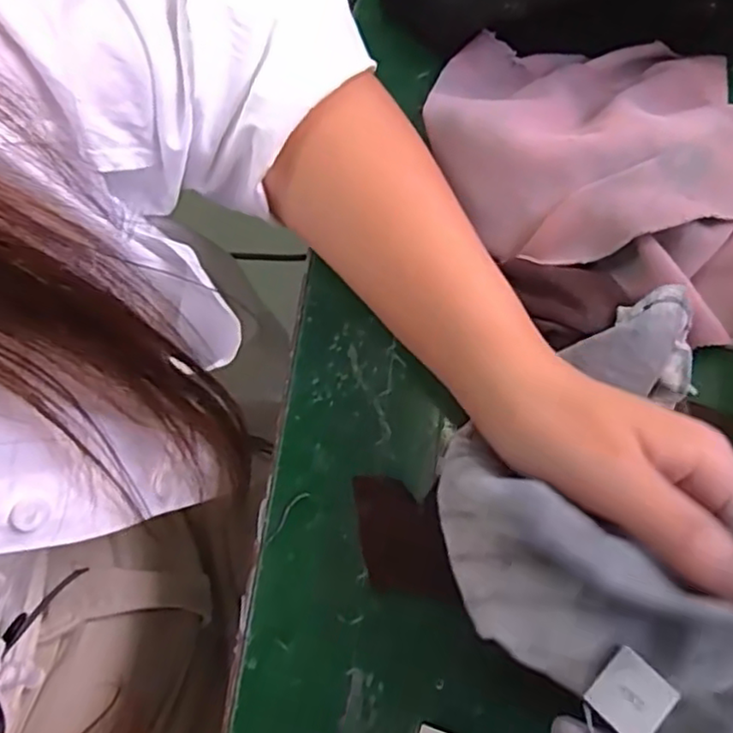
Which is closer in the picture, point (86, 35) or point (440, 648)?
point (86, 35)

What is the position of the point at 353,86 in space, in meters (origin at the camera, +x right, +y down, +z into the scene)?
(-0.003, -0.119, 0.283)

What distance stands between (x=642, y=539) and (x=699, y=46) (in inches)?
10.22

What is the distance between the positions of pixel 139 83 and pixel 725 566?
10.12 inches

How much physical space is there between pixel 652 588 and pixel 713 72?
0.881 ft

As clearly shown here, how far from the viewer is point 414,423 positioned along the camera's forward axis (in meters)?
0.297

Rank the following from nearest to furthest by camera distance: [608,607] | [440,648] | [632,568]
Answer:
[632,568], [608,607], [440,648]

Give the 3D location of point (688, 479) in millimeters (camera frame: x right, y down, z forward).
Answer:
(100, 34, 194)

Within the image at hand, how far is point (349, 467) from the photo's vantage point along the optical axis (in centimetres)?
29.6

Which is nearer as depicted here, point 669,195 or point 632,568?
point 632,568

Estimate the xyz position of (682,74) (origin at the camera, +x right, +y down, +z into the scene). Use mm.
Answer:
(157, -144, 310)

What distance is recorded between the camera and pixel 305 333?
0.322 m

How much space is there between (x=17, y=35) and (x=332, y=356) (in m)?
0.163

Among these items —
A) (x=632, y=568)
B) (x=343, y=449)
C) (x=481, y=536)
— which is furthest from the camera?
(x=343, y=449)

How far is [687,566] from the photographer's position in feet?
0.577

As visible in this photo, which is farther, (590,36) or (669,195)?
(590,36)

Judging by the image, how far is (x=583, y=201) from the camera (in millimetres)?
271

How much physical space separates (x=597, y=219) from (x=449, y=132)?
3.29 inches

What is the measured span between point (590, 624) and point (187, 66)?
247 millimetres

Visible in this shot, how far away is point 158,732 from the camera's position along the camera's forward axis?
1.300ft

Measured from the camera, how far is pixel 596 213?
266 millimetres

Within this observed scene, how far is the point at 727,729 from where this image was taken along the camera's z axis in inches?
7.68

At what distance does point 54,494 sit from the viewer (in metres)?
0.235
